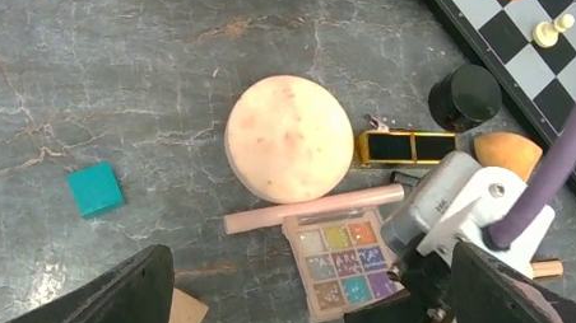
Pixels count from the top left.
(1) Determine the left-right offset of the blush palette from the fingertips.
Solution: right by 2.1 cm
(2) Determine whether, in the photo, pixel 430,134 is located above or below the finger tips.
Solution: above
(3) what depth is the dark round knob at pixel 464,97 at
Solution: ~40.2 cm
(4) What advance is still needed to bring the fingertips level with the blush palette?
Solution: ~12.1 cm
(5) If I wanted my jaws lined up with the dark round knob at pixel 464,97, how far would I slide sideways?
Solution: right by 11.1 cm
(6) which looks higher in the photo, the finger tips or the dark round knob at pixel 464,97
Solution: the dark round knob at pixel 464,97
